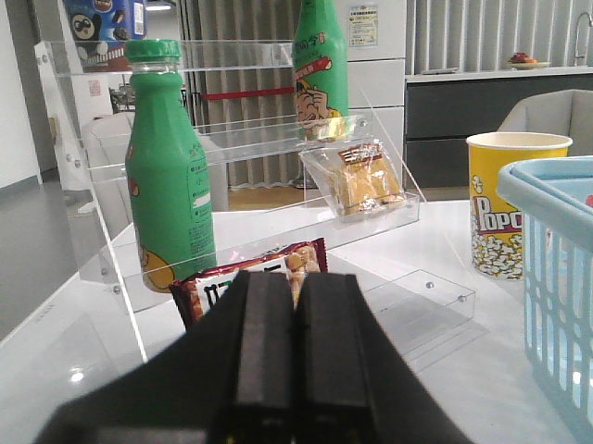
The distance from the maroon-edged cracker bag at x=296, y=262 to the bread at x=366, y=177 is 16.4 centimeters.
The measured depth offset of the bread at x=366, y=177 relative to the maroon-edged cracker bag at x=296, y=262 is 12.0 centimeters.
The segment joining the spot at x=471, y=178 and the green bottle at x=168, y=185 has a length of 40.6 centimeters.
